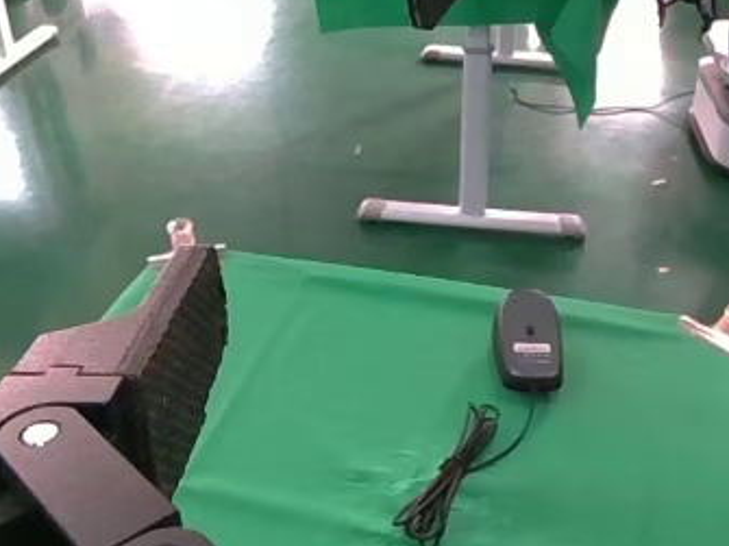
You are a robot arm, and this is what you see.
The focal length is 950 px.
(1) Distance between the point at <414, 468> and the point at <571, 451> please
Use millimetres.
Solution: 134 mm
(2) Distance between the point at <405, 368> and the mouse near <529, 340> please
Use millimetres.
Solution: 117 mm
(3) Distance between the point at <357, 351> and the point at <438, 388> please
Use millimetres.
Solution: 89 mm
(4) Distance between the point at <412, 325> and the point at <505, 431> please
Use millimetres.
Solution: 160 mm
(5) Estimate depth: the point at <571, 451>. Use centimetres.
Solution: 79.7 cm
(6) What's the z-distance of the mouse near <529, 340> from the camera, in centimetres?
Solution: 86.8 cm
